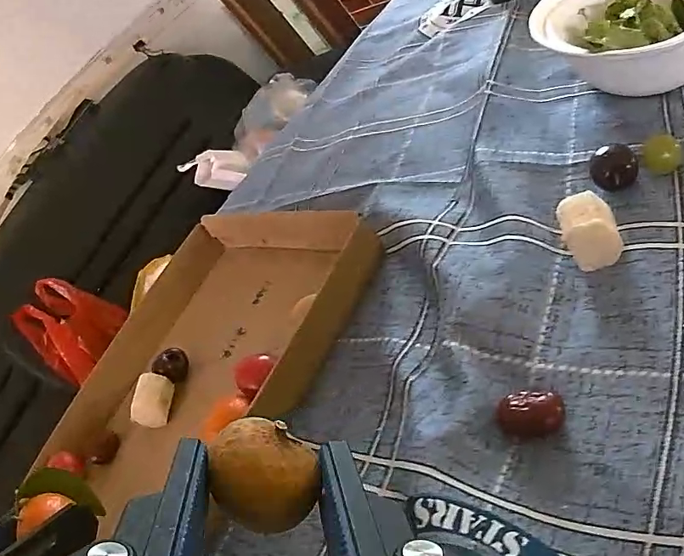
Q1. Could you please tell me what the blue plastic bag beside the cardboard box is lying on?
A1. The plastic bag beside the cardboard box is red, not blue, and it is lying on a dark surface.

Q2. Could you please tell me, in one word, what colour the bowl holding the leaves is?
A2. White

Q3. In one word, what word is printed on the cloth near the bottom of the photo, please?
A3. STARS

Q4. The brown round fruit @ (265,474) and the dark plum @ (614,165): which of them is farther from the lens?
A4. the dark plum

